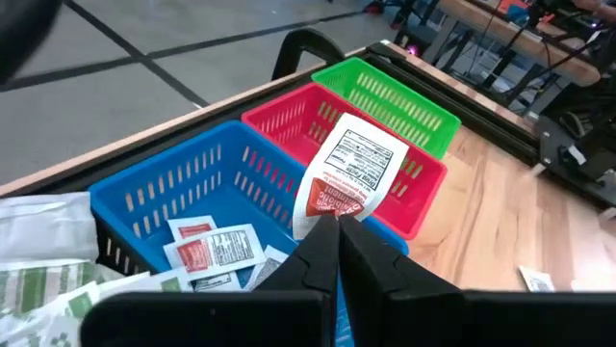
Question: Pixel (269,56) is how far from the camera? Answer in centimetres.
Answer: 230.1 cm

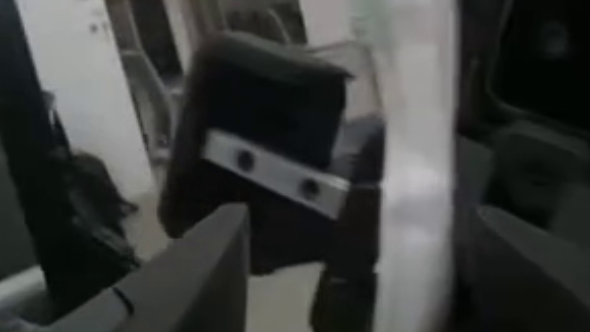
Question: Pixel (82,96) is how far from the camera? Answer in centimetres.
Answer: 383.5 cm

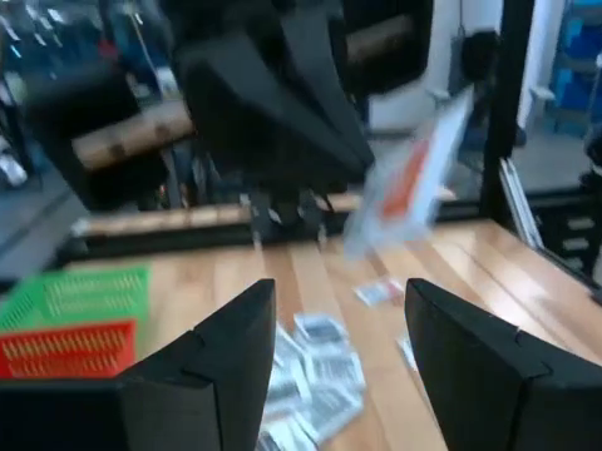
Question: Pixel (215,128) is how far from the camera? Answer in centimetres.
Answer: 16.8 cm

